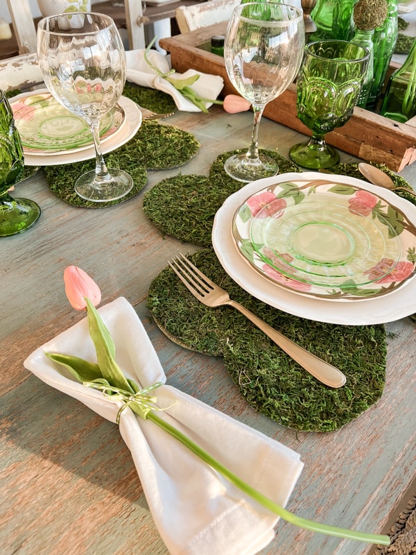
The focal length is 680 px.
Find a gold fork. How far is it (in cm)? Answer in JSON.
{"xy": [280, 340], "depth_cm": 60.4}
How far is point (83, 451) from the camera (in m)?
0.543
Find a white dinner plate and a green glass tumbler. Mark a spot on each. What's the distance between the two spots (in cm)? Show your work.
White dinner plate: pixel (91, 150), depth ≈ 80.9 cm
Green glass tumbler: pixel (326, 97), depth ≈ 79.7 cm
Gap across the image ≈ 28.5 cm
Depth gap = 80.9 - 79.7 = 1.2 cm
Total distance = sqrt(gap across the image^2 + depth gap^2) = sqrt(28.5^2 + 1.2^2) = 28.5 cm
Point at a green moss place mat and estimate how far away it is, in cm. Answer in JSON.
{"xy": [267, 359], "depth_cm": 59.5}
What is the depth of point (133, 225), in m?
0.744
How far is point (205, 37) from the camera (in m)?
1.075
